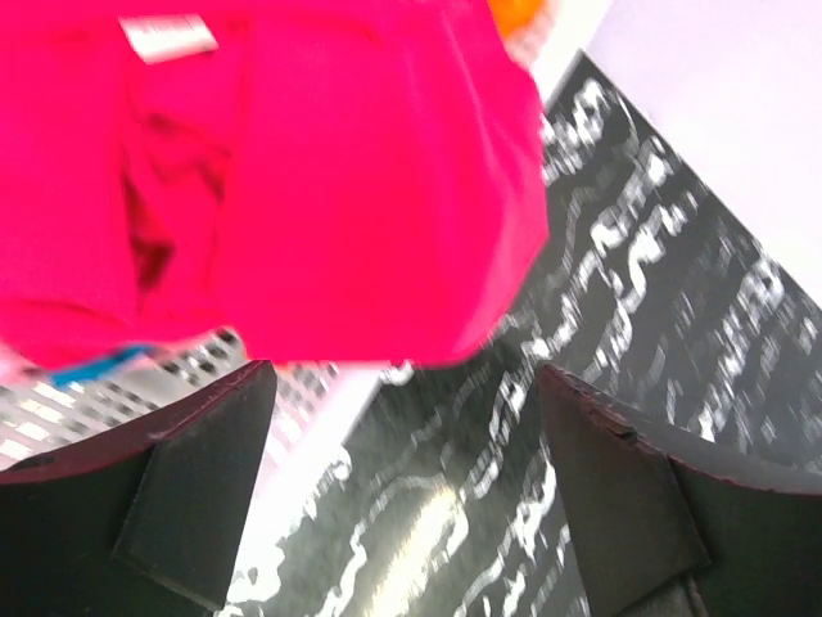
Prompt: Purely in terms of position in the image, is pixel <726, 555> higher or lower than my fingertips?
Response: Lower

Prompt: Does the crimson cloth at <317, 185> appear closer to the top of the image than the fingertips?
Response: Yes

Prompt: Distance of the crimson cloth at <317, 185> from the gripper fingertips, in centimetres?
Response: About 7.6 centimetres

